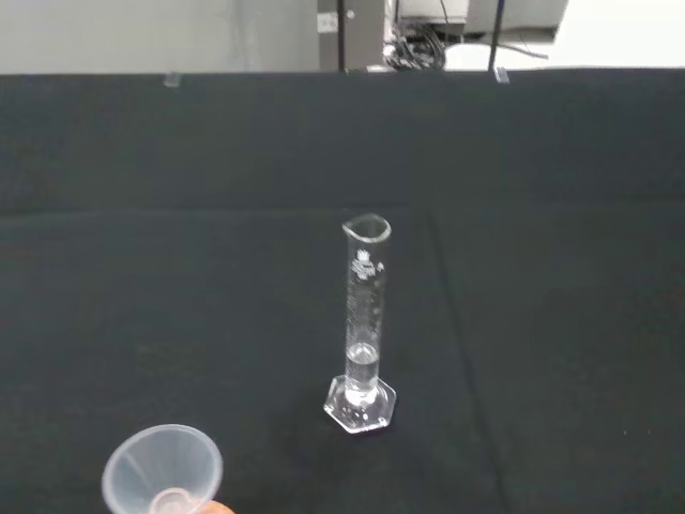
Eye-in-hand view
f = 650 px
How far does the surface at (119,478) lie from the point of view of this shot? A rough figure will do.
It's about 369 mm away.
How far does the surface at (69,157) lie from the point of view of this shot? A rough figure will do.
It's about 834 mm away.
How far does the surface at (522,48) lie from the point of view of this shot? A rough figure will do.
It's about 2770 mm away.
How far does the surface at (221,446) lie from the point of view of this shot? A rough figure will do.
It's about 532 mm away.
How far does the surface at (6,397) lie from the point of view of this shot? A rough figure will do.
It's about 564 mm away.
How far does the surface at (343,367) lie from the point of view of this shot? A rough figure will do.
It's about 593 mm away.
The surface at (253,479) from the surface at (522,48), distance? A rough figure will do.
It comes to 2623 mm.
